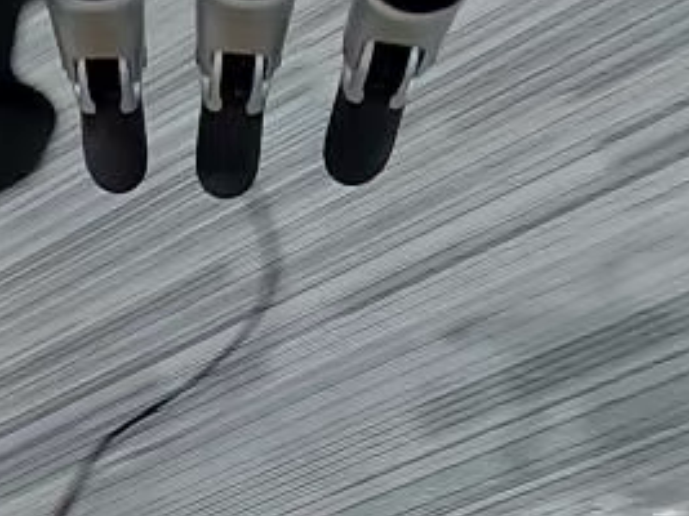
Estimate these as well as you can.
Depth estimate for the spot at pixel 45,287, please. [centimetres]
=> Roughly 80.7 centimeters
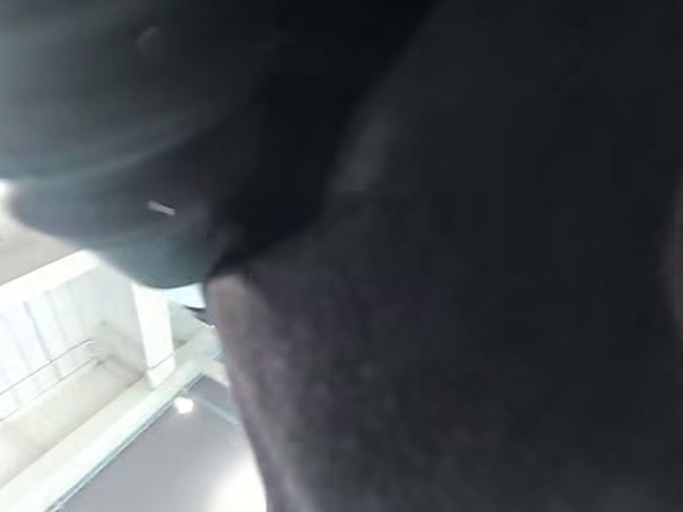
Depth estimate for the spot at pixel 670,365, please. [centimetres]
=> Roughly 6.3 centimeters
